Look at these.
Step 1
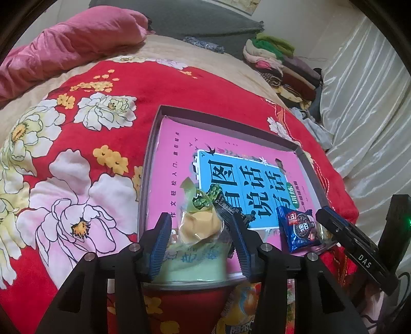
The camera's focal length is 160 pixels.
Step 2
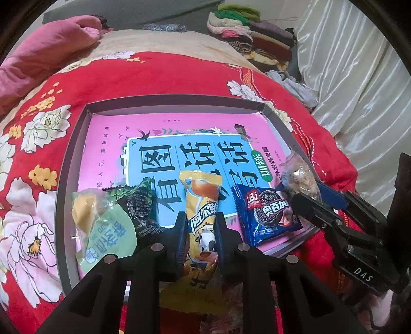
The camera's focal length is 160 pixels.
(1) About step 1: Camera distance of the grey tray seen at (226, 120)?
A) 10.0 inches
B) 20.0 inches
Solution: A) 10.0 inches
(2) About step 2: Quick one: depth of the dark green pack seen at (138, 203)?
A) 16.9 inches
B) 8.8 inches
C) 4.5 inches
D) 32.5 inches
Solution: C) 4.5 inches
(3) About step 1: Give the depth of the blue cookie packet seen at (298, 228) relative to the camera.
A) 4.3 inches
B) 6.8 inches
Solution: B) 6.8 inches
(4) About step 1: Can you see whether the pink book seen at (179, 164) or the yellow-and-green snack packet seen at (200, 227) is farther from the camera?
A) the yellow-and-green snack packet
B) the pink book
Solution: B) the pink book
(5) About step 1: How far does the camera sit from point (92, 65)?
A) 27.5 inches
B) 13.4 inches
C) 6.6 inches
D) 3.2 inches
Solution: B) 13.4 inches
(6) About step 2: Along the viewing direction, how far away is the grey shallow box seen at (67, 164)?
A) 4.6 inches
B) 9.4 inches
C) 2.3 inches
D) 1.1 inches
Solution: A) 4.6 inches
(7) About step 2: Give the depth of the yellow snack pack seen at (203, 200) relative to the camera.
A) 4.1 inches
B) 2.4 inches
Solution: A) 4.1 inches
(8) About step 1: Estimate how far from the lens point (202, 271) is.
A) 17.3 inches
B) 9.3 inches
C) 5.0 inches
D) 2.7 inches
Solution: C) 5.0 inches
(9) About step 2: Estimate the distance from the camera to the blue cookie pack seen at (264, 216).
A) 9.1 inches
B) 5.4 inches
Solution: B) 5.4 inches
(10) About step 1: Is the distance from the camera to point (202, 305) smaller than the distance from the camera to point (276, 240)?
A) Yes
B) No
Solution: A) Yes
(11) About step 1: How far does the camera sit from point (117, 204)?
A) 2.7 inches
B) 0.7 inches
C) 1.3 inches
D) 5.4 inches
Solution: D) 5.4 inches
